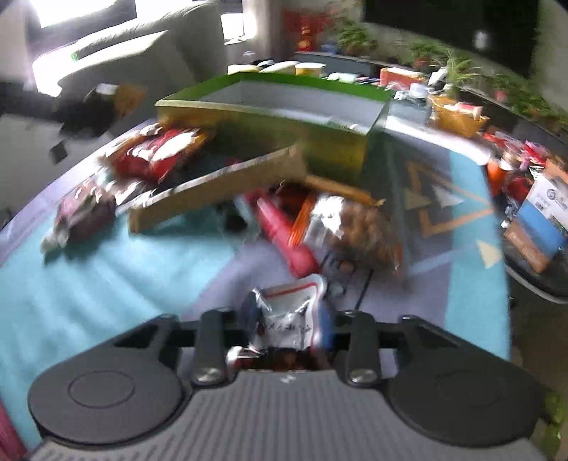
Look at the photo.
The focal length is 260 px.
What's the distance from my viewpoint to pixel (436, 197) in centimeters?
Roughly 26.4 centimetres from the viewpoint.

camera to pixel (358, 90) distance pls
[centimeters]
Around 35.9 centimetres.

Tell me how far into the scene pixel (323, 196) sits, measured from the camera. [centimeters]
Looks like 21.9 centimetres.

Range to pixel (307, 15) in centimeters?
About 171.3 centimetres from the camera.

